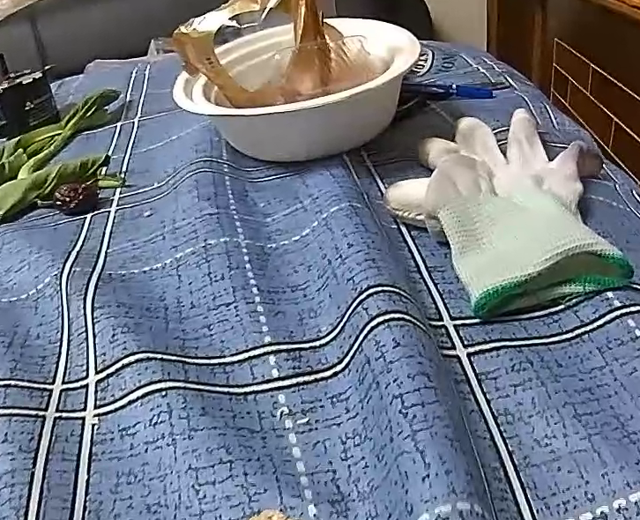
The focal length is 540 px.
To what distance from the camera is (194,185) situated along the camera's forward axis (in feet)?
0.970

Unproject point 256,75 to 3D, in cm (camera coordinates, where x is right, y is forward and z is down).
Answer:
(-3.4, 32.1, -11.6)

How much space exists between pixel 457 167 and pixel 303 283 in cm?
9.2

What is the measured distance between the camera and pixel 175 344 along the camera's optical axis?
196 mm

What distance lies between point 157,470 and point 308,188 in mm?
173

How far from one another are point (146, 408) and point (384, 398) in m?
0.079

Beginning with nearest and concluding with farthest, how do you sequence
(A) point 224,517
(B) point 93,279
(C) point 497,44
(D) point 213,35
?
(A) point 224,517, (B) point 93,279, (D) point 213,35, (C) point 497,44

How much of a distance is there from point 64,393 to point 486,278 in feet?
0.539

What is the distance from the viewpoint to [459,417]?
0.481ft

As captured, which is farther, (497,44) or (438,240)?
(497,44)

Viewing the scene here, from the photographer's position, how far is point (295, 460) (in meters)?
0.154

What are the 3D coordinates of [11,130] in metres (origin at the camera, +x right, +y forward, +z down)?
(-0.273, 0.438, -0.137)

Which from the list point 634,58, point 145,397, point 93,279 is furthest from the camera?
point 634,58

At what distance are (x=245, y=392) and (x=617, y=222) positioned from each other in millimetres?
207

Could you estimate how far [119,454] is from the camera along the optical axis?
157mm

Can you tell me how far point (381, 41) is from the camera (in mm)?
325

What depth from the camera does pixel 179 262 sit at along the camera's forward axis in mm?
239

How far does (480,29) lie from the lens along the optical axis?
4.584 feet

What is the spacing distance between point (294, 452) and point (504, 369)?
0.260 ft

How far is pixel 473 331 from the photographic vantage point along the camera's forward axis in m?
0.196

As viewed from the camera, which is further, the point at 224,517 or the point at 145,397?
the point at 145,397

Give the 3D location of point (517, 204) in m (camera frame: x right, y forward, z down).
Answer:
(0.084, 0.223, -0.028)

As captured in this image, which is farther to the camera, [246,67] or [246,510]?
[246,67]
